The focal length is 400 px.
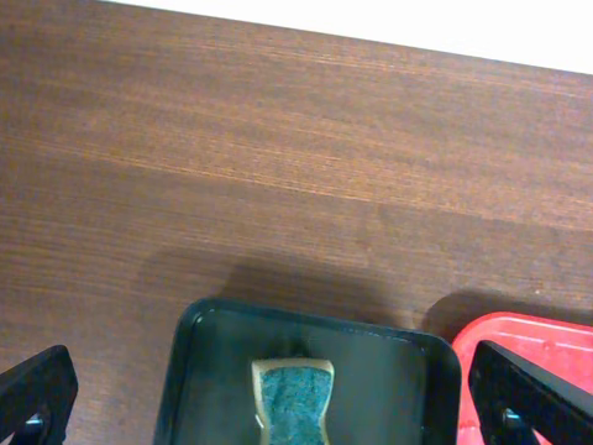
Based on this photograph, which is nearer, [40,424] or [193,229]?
[40,424]

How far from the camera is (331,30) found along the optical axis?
358 mm

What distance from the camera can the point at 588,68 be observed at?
1.222ft

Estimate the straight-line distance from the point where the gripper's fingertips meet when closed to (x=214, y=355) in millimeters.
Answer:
210

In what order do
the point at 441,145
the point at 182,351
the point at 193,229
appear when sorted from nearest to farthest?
1. the point at 182,351
2. the point at 193,229
3. the point at 441,145

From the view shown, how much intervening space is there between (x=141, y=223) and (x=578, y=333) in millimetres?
341

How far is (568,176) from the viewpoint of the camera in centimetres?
35.5

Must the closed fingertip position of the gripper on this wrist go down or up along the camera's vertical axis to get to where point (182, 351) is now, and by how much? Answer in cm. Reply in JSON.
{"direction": "down", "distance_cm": 5.7}

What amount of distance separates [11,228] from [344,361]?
10.78 inches

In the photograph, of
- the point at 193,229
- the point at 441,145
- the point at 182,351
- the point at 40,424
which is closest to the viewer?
the point at 40,424

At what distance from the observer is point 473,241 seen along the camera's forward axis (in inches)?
13.10

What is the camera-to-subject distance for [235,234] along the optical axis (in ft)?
1.031

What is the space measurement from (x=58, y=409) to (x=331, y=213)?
258 millimetres

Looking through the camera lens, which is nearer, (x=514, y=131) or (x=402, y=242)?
(x=402, y=242)

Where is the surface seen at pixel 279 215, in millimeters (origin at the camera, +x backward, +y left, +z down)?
(-321, 14, -5)

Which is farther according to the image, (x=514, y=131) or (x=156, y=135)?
(x=514, y=131)

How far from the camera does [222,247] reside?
1.021 feet

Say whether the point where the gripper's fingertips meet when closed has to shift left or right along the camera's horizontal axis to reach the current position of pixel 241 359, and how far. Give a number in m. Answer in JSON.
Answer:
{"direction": "left", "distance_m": 0.034}

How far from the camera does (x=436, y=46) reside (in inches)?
14.34

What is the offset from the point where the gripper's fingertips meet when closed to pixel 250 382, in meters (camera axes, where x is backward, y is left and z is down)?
(-0.191, 0.027, 0.081)

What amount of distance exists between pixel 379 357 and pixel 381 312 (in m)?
0.034

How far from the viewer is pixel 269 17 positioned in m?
0.350

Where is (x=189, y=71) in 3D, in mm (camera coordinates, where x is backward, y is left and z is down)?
(-341, 92, -131)

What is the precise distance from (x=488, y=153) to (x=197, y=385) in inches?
11.86

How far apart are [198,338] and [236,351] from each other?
30 mm

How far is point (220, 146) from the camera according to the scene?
1.079 feet

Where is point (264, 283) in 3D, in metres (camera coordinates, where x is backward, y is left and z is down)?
(-0.308, 0.025, 0.047)
